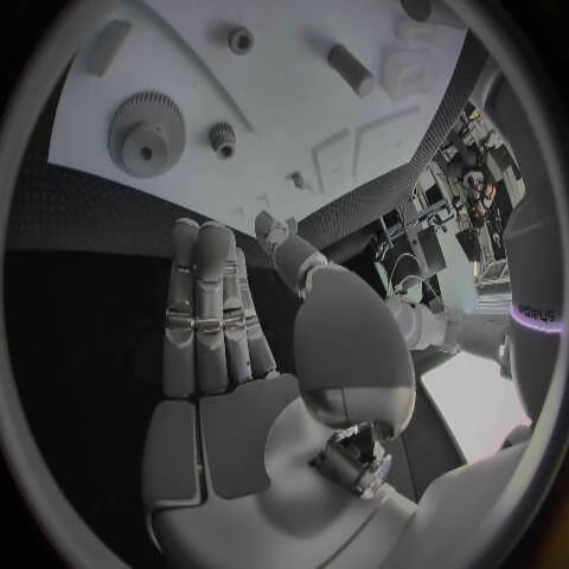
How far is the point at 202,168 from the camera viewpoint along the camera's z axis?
135 millimetres

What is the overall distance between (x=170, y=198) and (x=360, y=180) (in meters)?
0.33

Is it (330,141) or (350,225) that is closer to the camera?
(330,141)

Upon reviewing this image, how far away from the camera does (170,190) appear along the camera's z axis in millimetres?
135

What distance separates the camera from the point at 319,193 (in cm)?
27.4

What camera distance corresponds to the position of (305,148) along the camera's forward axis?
165 millimetres

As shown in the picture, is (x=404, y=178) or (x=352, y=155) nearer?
(x=352, y=155)

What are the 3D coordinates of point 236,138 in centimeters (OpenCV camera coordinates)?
(-4.1, -11.0, 12.3)

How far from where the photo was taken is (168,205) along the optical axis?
155mm

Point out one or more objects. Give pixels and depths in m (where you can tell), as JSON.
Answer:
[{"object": "much smaller gear", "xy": [223, 139], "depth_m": 0.101}, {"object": "large grey toothed gear", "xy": [146, 133]}]

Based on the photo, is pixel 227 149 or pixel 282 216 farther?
pixel 282 216

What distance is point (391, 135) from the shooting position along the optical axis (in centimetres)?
16.8

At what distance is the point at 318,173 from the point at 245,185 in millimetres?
110

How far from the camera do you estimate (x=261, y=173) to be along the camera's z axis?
179 mm

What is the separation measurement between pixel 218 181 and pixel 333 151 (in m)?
0.15

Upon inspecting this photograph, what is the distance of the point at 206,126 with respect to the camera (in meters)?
0.10

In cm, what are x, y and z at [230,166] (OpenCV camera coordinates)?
(-5.3, -10.2, 15.0)

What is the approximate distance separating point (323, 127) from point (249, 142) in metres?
0.08
